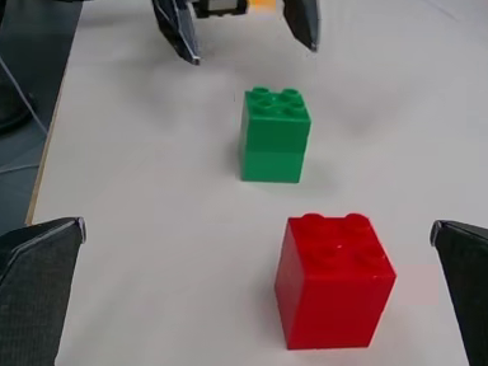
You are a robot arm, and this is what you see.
**Question:** Suppose a laser rangefinder on the camera measures both. Which reflection returns sooner, the green cube seen at column 276, row 123 or the studded red cube seen at column 334, row 280?
**Answer:** the studded red cube

**Question:** Suppose someone insists the studded red cube seen at column 334, row 280 is not closer to the camera than the green cube seen at column 276, row 123. Are they right or wrong?
**Answer:** wrong

**Question:** Would shoving the studded red cube seen at column 334, row 280 leftward bring it closer to the middle of the picture?
**Answer:** yes

